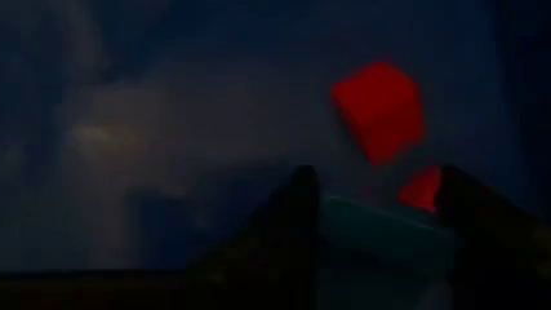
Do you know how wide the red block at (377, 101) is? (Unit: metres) 0.033 metres
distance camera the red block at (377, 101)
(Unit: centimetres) 18.3 centimetres
